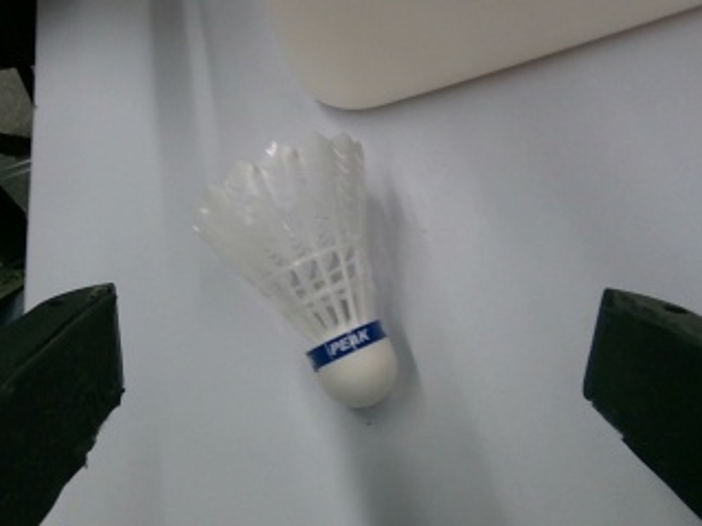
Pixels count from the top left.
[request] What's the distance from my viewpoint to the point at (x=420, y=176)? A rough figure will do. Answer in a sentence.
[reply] The depth of the point at (x=420, y=176) is 8 inches.
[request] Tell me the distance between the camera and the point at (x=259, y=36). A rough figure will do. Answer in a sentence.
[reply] The z-distance from the camera to the point at (x=259, y=36) is 10 inches.
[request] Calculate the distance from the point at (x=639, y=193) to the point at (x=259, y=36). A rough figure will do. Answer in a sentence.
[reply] The point at (x=259, y=36) lies at a distance from the point at (x=639, y=193) of about 7 inches.
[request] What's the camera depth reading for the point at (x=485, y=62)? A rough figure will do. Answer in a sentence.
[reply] The point at (x=485, y=62) appears at a camera distance of 7 inches.
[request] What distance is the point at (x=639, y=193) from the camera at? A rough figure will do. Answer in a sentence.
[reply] The z-distance from the camera to the point at (x=639, y=193) is 7 inches.
